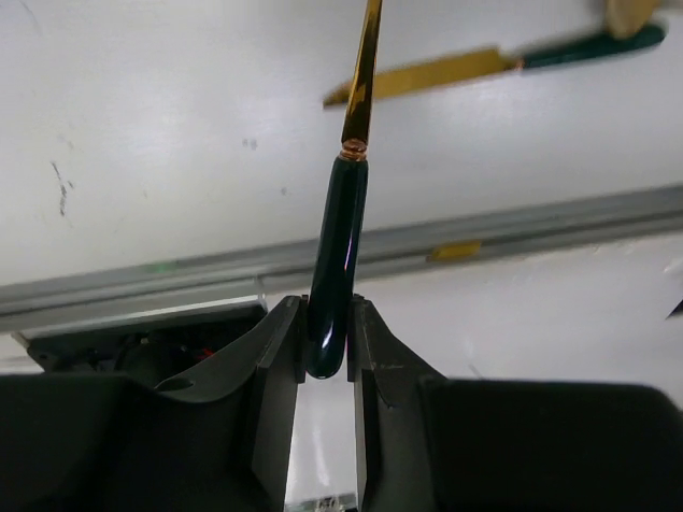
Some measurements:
How far back from the lens is the surface at 95,201? approximately 0.272 m
Determine the distance from the surface at 603,57 to the surface at 95,201. approximately 0.324 m
Is the surface at 639,231 nearer to the point the photo was taken from than the surface at 603,57? (Y/N) N
does the camera sit more than 0.08 m from the surface at 452,397
(Y/N) N
Tell me the distance from the camera to the surface at 395,264. approximately 0.347 m
If I'm looking through this camera, how far away is the surface at 166,336? approximately 0.348 m
What is the distance between the camera and the surface at 339,258? approximately 0.132 m
